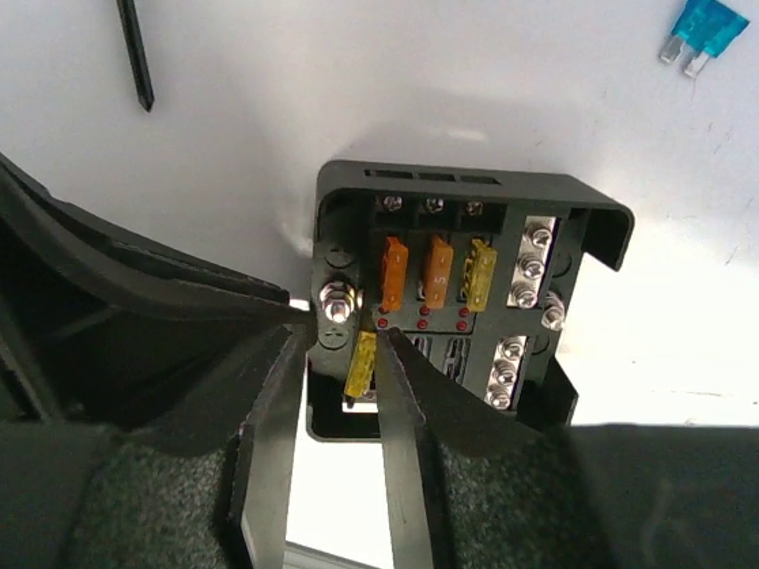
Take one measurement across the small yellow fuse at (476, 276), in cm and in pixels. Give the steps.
Real size ~ 1.9 cm
Edge pixels: (470, 310), (483, 244)
Size in the image = sqrt((483 - 470)**2 + (310 - 244)**2) = 67 px
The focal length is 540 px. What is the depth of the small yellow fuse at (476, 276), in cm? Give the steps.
Depth = focal length * real size / size in the image = 540 * 1.9 / 67 = 15.3 cm
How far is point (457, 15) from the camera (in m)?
0.149
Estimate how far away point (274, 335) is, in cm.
13.1
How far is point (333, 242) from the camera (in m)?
0.159
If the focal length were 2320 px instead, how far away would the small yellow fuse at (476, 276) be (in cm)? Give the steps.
Depth = focal length * real size / size in the image = 2320 * 1.9 / 67 = 65.8 cm
